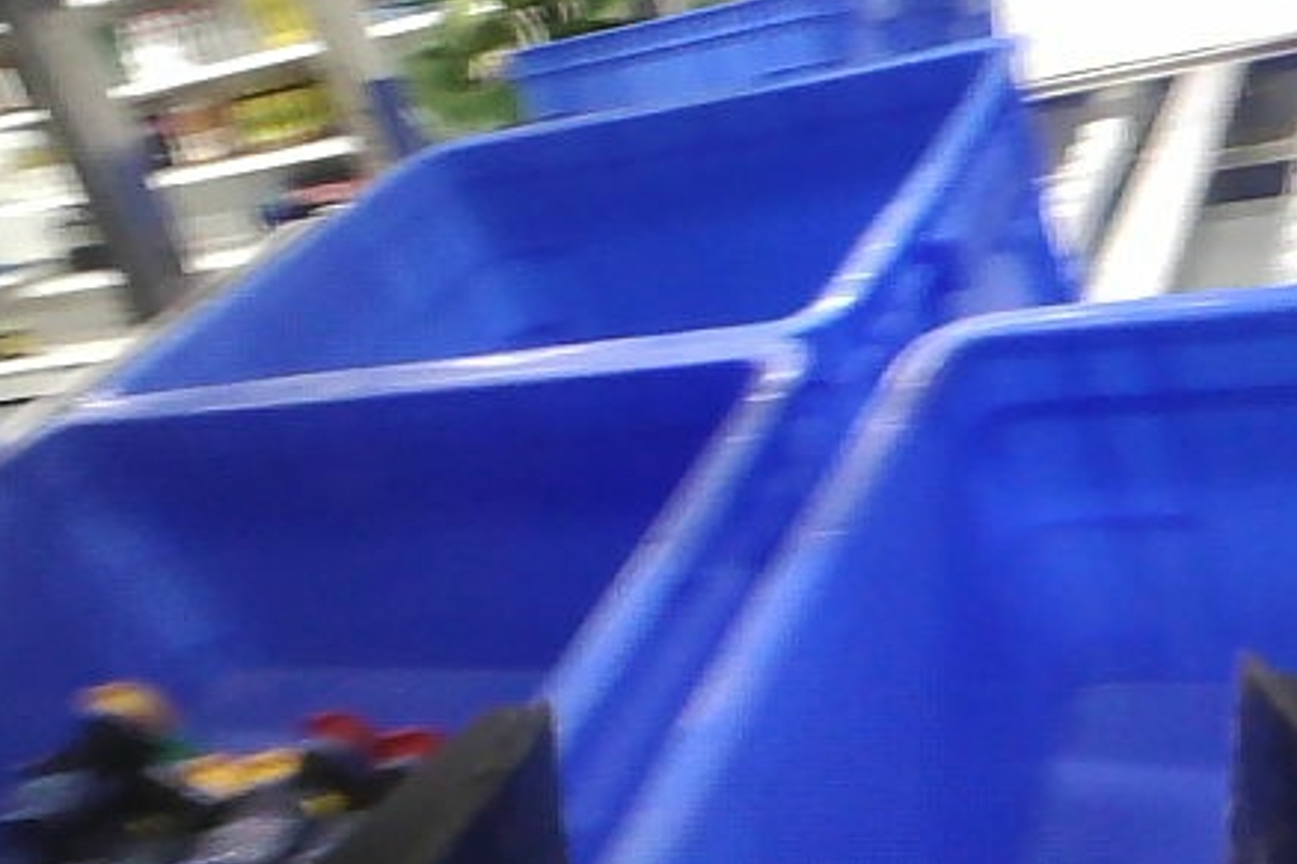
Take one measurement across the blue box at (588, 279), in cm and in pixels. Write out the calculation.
Actual span ≈ 47.5 cm
Opposite edges: (125, 366), (1038, 195)
Span in the image = √((1038 - 125)² + (366 - 195)²) = 929 px
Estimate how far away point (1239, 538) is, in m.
0.501
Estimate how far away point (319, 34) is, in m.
1.624
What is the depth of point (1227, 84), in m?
1.068
